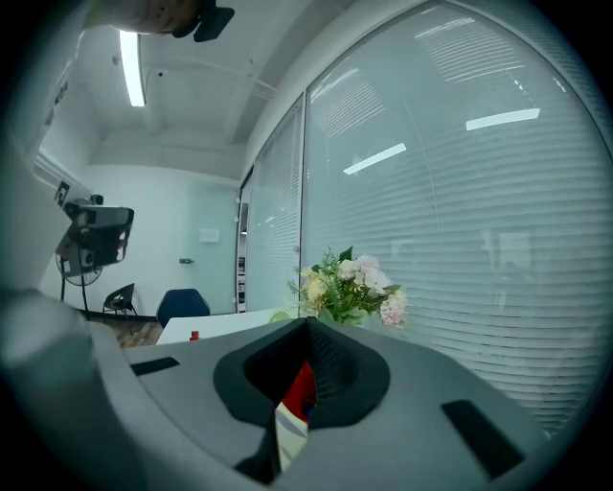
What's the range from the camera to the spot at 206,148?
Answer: 193.6cm.
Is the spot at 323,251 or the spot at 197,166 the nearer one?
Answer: The spot at 323,251.
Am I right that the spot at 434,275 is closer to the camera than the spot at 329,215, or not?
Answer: Yep.
